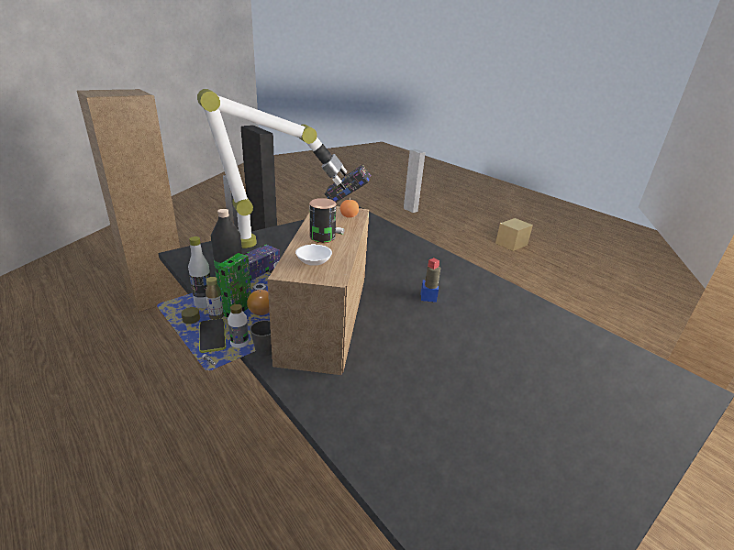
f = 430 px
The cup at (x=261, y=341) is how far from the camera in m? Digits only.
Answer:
1.157
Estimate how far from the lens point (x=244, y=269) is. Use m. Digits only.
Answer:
1.315
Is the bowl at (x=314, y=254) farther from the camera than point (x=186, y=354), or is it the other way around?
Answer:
point (x=186, y=354)
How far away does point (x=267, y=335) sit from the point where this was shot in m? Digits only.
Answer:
1.150
